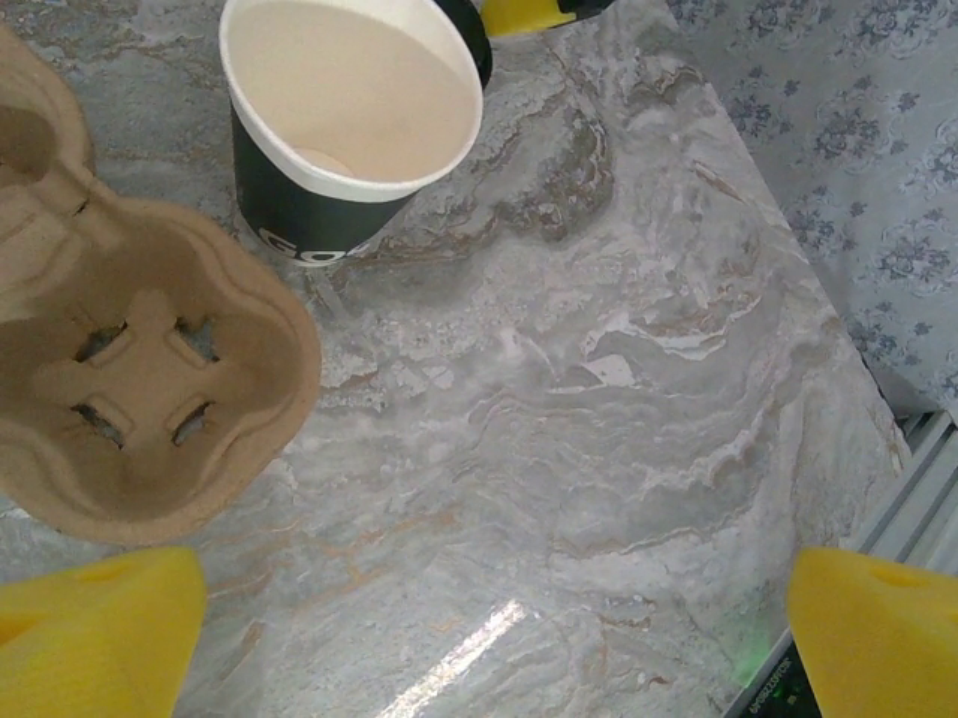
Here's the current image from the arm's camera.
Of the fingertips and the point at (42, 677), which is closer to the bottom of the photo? The point at (42, 677).
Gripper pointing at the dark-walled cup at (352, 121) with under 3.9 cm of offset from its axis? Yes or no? No.
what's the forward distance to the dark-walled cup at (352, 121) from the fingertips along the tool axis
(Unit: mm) 206 mm.
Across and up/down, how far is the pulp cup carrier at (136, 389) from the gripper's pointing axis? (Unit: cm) Left 13.9 cm / down 3.7 cm.
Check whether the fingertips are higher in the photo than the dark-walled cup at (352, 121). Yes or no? No.
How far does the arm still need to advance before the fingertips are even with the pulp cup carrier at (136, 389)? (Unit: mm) 130 mm.
